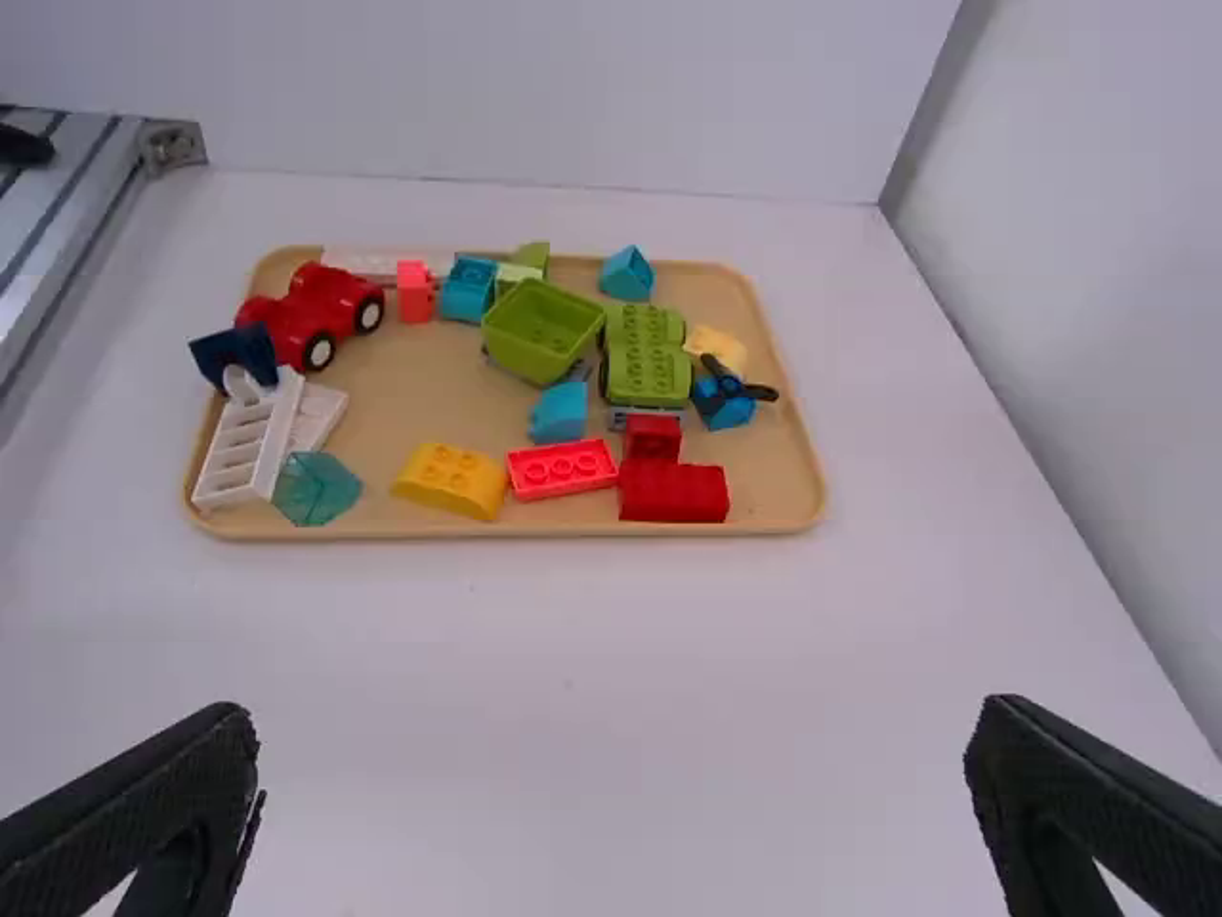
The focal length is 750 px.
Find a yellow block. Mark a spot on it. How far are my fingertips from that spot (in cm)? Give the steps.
Where the fingertips would meet: at (618, 742), depth ≈ 9.5 cm
Yellow block: at (451, 478), depth ≈ 42.5 cm
Ahead = object depth - fingertip depth = 42.5 - 9.5 = 33.0 cm
Right of the fingertips ≈ -9.2 cm
Down from the fingertips ≈ -2.9 cm
Distance = sqrt(ahead^2 + right^2 + down^2) = sqrt(33.0^2 + (-9.2)^2 + (-2.9)^2) = 34.4 cm
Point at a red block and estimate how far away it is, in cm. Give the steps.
Position in the image: (659, 491)
Edges: (621, 489), (728, 494)
Apparent size = sqrt((728 - 621)^2 + (494 - 489)^2) = 107 px
Actual size ≈ 6.4 cm
Distance from the camera = focal length * actual size / apparent size = 750 * 6.4 / 107 = 44.9 cm
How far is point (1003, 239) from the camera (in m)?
0.610
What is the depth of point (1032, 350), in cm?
57.7
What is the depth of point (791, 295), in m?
0.628
